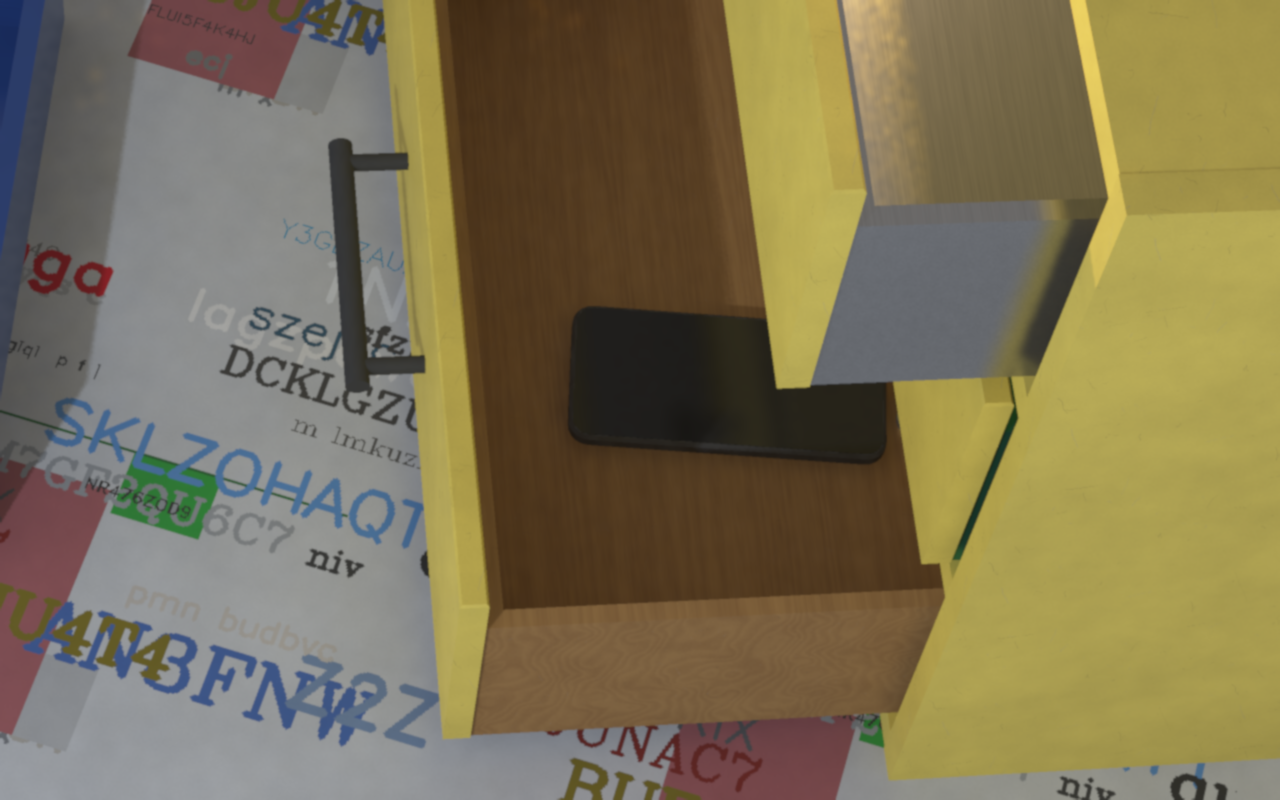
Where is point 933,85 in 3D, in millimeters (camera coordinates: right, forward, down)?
(112, 1334, -120)

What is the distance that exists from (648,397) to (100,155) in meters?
0.29

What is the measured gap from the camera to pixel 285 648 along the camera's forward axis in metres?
1.55

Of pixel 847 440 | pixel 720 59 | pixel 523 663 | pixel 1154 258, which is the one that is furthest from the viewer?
pixel 720 59

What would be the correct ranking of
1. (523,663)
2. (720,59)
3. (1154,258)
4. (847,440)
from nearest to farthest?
1. (1154,258)
2. (523,663)
3. (847,440)
4. (720,59)

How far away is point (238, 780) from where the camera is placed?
1.51 metres

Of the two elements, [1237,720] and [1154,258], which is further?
[1237,720]

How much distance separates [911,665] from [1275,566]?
0.18 meters

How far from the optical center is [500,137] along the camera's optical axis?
1.67 m

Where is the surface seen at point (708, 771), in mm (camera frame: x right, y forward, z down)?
(30, 1540, 164)

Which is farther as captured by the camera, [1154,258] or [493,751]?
[493,751]

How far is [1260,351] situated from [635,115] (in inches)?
20.43

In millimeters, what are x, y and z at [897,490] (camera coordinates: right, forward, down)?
(118, 1596, 41)

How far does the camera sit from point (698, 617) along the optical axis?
56.54 inches

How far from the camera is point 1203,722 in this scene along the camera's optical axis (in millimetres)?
1524

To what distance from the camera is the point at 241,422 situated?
1.60 meters

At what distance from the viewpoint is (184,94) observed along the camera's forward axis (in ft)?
5.52

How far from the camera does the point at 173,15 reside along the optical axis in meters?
1.70

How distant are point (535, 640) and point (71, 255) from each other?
0.34 m

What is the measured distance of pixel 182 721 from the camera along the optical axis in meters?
1.53

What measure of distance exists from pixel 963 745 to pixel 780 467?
161 millimetres

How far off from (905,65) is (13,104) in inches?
17.96
